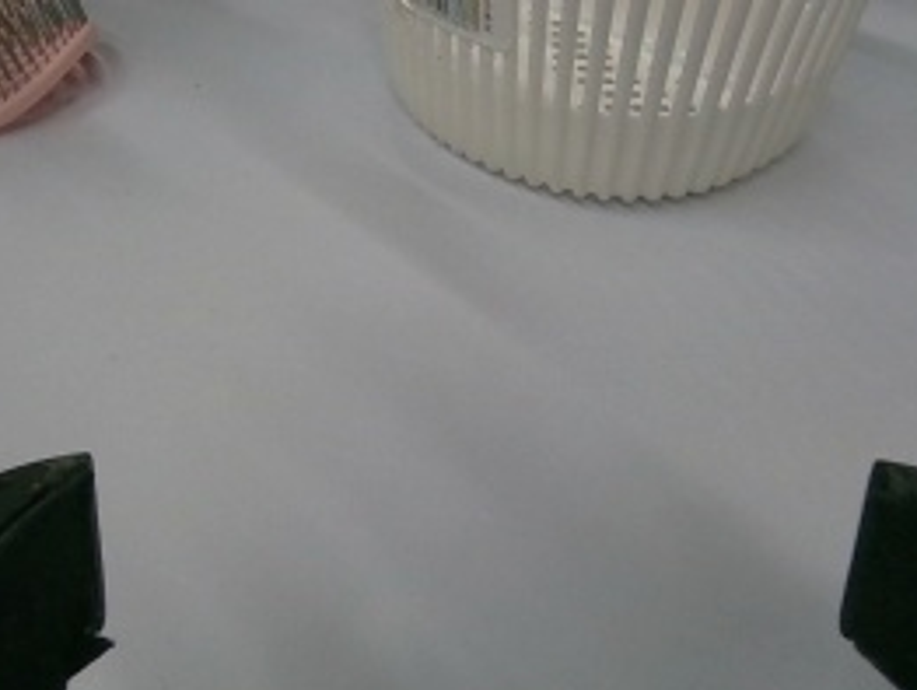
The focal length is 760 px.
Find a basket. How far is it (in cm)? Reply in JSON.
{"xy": [624, 99], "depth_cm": 19.9}
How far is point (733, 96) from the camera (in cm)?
19.9
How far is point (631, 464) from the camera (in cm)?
17.5
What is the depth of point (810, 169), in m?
0.232
